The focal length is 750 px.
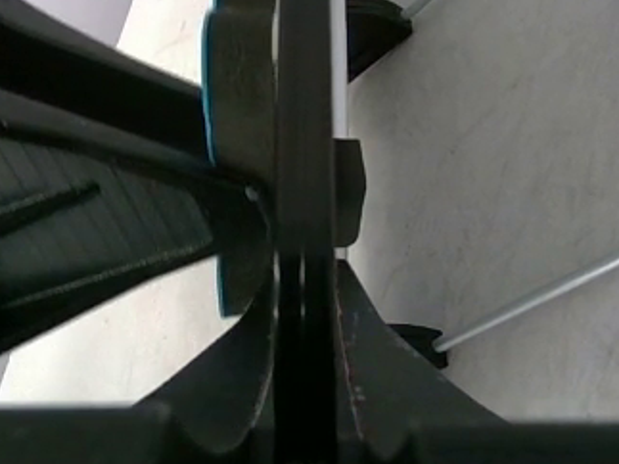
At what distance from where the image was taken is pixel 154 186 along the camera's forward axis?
14.9 cm

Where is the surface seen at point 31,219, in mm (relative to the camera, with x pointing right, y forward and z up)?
(-56, 151, 3)

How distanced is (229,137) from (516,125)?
13.2cm

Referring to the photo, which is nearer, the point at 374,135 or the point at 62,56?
the point at 62,56

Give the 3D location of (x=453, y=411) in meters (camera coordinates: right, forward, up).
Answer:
(0.015, 0.081, -0.019)

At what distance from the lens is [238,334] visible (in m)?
0.105

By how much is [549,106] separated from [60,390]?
18.91 inches

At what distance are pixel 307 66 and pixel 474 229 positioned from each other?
0.504 feet

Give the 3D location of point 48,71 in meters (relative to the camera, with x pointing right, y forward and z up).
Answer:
(-0.060, 0.172, 0.037)

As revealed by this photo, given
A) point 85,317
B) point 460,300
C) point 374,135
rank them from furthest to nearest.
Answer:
point 85,317 > point 374,135 > point 460,300

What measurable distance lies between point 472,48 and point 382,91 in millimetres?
55

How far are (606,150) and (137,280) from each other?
0.139m

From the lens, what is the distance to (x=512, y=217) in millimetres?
239

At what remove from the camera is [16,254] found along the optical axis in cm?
15.6

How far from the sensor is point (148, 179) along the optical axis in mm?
148

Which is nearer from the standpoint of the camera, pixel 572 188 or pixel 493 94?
pixel 572 188

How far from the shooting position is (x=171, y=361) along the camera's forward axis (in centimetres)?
43.7

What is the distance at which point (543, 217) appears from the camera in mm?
228

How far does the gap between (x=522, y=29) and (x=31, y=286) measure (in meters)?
0.185

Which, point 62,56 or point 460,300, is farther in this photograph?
point 460,300

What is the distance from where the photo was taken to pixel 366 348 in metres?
0.100

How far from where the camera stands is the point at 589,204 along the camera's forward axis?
21.5cm

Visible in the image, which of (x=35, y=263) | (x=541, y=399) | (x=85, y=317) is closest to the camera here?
(x=35, y=263)
